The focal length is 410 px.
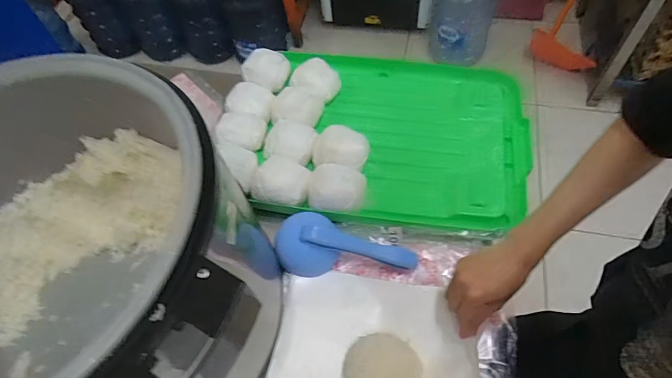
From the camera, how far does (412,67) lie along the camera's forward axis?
82.5 cm

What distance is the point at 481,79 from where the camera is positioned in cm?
78.7

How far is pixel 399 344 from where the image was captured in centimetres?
52.1

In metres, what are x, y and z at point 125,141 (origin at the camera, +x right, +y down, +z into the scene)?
(-0.243, -0.055, 0.475)

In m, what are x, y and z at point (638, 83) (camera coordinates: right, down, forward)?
(1.119, -0.391, 1.518)

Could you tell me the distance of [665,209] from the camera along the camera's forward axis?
268 millimetres

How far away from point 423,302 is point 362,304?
0.084 metres

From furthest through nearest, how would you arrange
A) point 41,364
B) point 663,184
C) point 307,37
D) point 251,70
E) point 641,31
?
point 307,37 → point 641,31 → point 251,70 → point 41,364 → point 663,184

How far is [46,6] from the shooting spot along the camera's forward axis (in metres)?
2.152

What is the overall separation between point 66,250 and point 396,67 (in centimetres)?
64.6

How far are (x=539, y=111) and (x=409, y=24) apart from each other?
2.937 feet

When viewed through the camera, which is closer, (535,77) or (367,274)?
(367,274)

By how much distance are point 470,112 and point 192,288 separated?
60.9cm

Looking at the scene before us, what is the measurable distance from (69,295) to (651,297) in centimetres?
59.7

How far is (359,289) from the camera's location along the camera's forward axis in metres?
0.589

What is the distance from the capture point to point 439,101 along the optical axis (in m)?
0.772

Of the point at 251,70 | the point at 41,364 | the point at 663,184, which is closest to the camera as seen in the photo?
the point at 663,184

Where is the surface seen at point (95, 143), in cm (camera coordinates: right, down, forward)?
(-28.7, -5.5, 49.1)

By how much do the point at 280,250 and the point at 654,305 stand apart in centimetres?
43.5

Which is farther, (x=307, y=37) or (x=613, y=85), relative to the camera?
(x=307, y=37)

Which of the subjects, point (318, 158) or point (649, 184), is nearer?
point (649, 184)

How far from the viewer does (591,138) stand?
153.9 centimetres

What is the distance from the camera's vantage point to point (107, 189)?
1.733 ft
